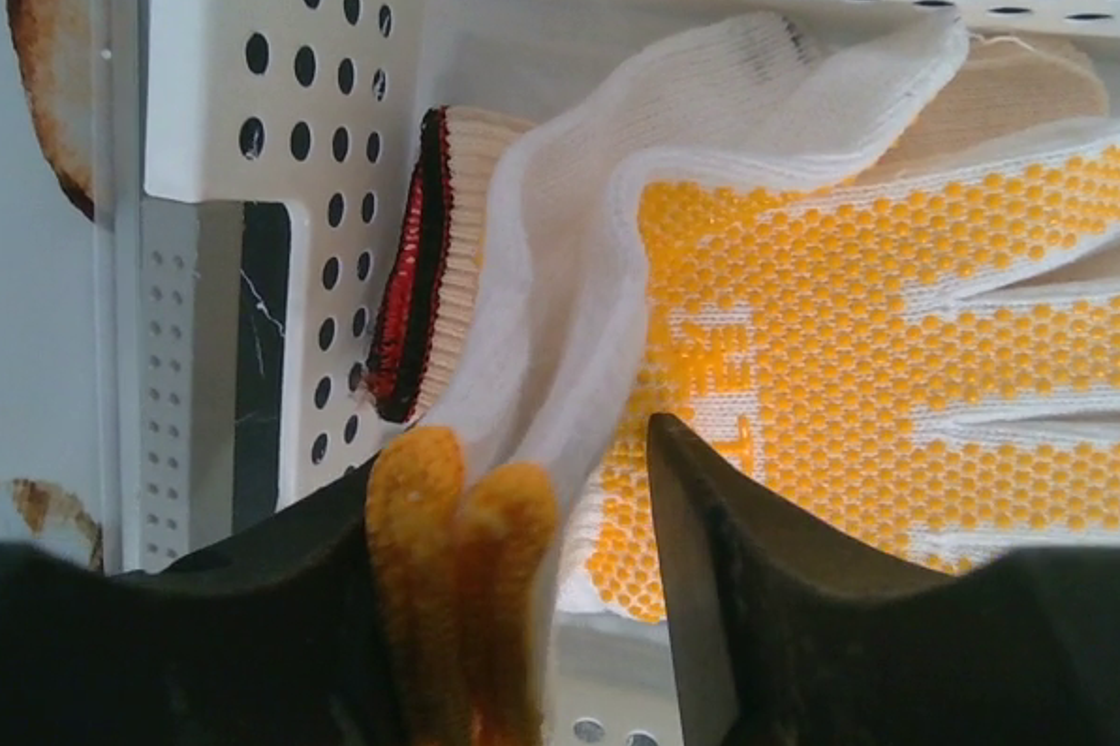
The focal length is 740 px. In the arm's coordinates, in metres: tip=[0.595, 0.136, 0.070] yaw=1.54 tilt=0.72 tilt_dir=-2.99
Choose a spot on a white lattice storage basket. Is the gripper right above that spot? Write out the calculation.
White lattice storage basket: at (329, 8)
Spot straight below the gripper: (551, 427)
Error right in the image ~ -0.048 m
Error up in the image ~ 0.085 m
Image right, in the arm's axes = (cos(yaw), sin(yaw)) = (cos(1.54), sin(1.54)) = (0.031, 1.000)
Image up, in the arm's axes = (-sin(yaw), cos(yaw)) = (-1.000, 0.031)
Move = error right * image right + error up * image up = -0.048 * (0.031, 1.000) + 0.085 * (-1.000, 0.031) = (-0.086, -0.045) m
New position = tip + move = (0.595, 0.136) + (-0.086, -0.045) = (0.509, 0.091) m
Distance to move = sqrt((-0.086)**2 + (-0.045)**2) = 0.097 m
Lined up (within 0.02 m)? 0.097 >= 0.02, so no
